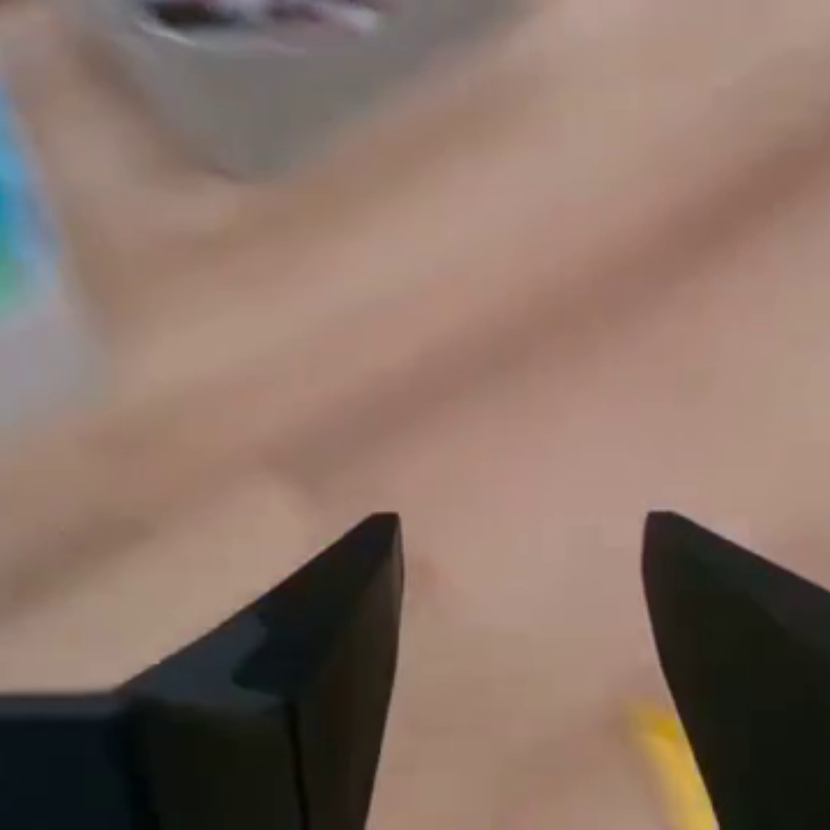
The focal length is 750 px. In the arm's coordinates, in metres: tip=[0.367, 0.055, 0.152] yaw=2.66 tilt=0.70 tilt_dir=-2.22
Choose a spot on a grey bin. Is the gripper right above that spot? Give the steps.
Grey bin: at (252, 93)
Spot straight below the gripper: (428, 630)
Offset right in the picture ≈ -0.073 m
Offset up in the picture ≈ 0.201 m
Picture right, in the arm's axes = (cos(yaw), sin(yaw)) = (cos(2.66), sin(2.66)) = (-0.886, 0.463)
Picture up, in the arm's axes = (-sin(yaw), cos(yaw)) = (-0.463, -0.886)
Move = offset right × picture right + offset up × picture up = -0.073 × (-0.886, 0.463) + 0.201 × (-0.463, -0.886) = (-0.028, -0.212) m
Goal = tip + move = (0.367, 0.055) + (-0.028, -0.212) = (0.339, -0.157) m
Length of the move = √((-0.028)² + (-0.212)²) = 0.214 m
Lined up (within 0.02 m)? 0.214 ≥ 0.02, so no
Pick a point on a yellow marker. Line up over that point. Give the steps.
Yellow marker: at (655, 725)
Spot straight below the gripper: (428, 630)
Offset right in the picture ≈ 0.079 m
Offset up in the picture ≈ -0.031 m
Picture right, in the arm's axes = (cos(yaw), sin(yaw)) = (cos(2.66), sin(2.66)) = (-0.886, 0.463)
Picture up, in the arm's axes = (-sin(yaw), cos(yaw)) = (-0.463, -0.886)
Move = offset right × picture right + offset up × picture up = 0.079 × (-0.886, 0.463) + (-0.031) × (-0.463, -0.886) = (-0.056, 0.064) m
Goal = tip + move = (0.367, 0.055) + (-0.056, 0.064) = (0.311, 0.119) m
Length of the move = √((-0.056)² + 0.064²) = 0.085 m
Lined up before moving (within 0.02 m)? 0.085 ≥ 0.02, so no
